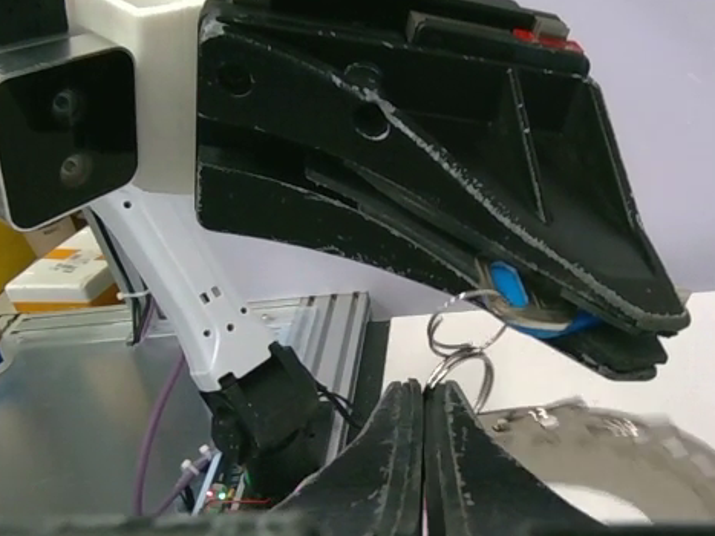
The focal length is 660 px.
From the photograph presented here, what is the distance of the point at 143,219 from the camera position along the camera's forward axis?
51.5 centimetres

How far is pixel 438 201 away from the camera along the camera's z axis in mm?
156

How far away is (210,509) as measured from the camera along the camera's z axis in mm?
603

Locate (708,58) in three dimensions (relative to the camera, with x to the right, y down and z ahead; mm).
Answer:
(366, -219, 665)

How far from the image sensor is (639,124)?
28.03 inches

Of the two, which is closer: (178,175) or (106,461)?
(178,175)

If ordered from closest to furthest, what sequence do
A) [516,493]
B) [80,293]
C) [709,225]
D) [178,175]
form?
[516,493]
[178,175]
[709,225]
[80,293]

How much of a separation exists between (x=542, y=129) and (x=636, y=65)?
0.581 m

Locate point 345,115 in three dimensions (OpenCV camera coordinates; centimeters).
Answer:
(-0.2, -3.6, 15.9)

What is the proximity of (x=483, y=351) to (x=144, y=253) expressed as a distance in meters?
0.356

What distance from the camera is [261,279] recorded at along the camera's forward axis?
900mm

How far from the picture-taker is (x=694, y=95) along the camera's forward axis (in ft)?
2.252

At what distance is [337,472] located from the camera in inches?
3.58

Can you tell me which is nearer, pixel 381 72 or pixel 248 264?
pixel 381 72

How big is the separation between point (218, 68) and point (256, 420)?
43.0cm

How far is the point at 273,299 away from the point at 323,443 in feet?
0.973

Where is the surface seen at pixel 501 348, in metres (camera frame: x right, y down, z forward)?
(0.162, 0.090, 0.726)

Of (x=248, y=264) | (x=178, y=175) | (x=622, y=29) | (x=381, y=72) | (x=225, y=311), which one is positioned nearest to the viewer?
(x=381, y=72)

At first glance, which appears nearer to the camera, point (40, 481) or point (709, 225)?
point (40, 481)

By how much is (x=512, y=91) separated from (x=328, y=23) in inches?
1.94

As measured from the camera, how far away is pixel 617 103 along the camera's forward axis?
2.305 feet

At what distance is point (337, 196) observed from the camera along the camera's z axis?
0.174 metres

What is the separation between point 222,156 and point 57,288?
1290 mm
